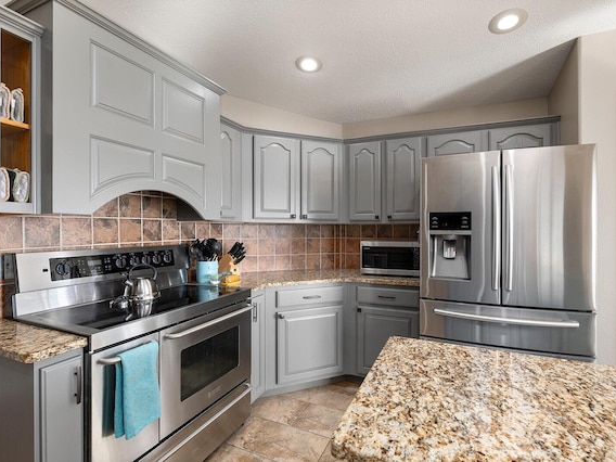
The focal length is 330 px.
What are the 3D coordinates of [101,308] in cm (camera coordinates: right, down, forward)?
(-103, 39, 167)

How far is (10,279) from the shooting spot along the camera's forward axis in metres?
1.53

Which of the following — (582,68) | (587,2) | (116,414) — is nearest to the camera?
(116,414)

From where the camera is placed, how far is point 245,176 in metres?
2.73

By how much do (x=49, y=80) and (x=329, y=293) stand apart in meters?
2.13

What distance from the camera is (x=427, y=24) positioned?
5.87ft

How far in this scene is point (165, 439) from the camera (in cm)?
156

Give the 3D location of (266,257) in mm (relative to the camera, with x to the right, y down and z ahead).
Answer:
(-392, 252, 3127)

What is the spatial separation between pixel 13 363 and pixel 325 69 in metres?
2.29

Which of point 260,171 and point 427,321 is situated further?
point 260,171

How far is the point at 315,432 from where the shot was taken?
210 cm

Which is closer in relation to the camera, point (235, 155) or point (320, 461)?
point (320, 461)

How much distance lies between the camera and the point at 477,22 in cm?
176

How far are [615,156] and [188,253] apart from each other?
2.78 meters

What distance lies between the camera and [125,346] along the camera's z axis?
1.39m

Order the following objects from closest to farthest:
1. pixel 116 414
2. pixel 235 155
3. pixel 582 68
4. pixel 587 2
pixel 116 414 < pixel 587 2 < pixel 582 68 < pixel 235 155

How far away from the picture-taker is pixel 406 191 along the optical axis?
284cm

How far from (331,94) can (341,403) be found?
8.02 feet

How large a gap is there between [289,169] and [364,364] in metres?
1.78

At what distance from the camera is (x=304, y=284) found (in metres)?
2.59

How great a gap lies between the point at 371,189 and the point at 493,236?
1226mm

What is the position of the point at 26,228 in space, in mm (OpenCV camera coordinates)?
(-1337, -13, 1603)

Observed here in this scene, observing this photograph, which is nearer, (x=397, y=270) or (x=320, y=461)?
(x=320, y=461)
